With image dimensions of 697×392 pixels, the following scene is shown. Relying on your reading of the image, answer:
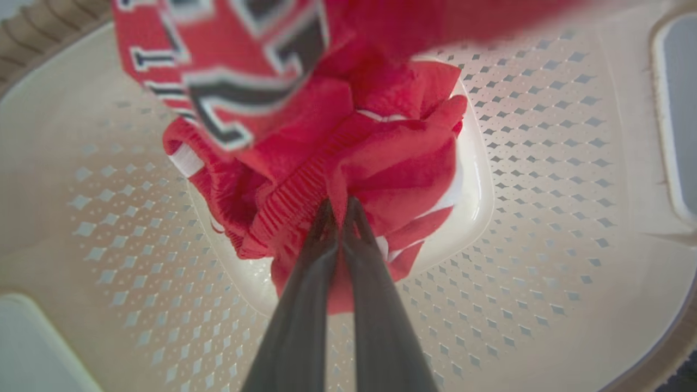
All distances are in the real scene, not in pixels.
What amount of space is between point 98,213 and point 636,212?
0.297m

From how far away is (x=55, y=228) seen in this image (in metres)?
0.106

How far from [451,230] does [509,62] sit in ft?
0.521

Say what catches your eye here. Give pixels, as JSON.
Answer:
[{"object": "jersey", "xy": [234, 70]}]

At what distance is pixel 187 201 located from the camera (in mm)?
191

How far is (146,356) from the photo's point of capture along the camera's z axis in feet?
0.431

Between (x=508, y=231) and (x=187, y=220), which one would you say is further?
(x=508, y=231)

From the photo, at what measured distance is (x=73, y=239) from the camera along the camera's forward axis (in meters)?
0.113

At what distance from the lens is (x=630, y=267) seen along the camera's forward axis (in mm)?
159

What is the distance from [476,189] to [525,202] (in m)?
0.046

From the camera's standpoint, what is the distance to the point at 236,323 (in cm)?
20.7

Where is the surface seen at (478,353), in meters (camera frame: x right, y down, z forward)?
(0.091, 0.113, 0.181)

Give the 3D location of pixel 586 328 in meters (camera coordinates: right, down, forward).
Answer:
(0.152, 0.088, 0.162)

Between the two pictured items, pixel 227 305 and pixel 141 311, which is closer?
pixel 141 311

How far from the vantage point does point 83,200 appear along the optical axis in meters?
0.118

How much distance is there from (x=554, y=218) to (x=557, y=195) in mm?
19

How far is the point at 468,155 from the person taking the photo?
0.257 metres

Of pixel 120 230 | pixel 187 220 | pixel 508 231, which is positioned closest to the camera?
pixel 120 230
